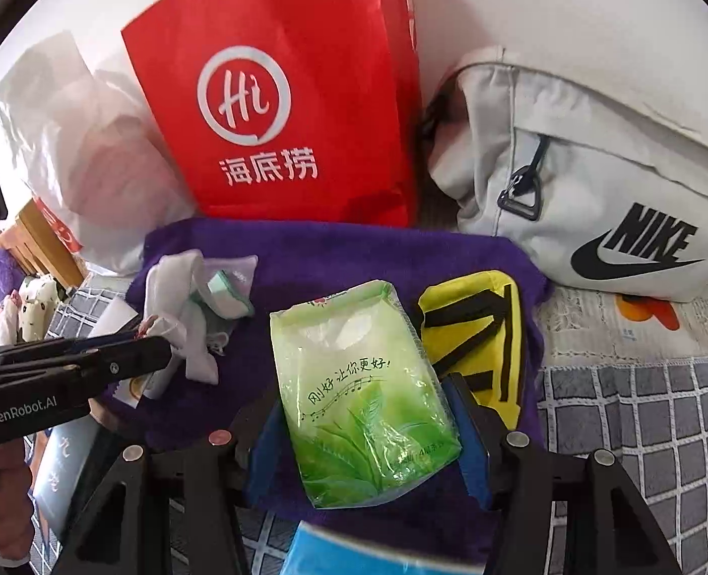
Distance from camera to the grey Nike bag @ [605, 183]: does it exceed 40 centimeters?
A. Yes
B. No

B

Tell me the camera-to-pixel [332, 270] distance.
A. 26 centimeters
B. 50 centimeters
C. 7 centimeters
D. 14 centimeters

A

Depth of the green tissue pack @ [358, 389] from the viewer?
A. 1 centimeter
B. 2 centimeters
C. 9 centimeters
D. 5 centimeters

C

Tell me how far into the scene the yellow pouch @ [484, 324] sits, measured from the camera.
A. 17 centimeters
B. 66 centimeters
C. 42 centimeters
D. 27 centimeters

A

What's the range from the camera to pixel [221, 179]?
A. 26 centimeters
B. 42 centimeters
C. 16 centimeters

A

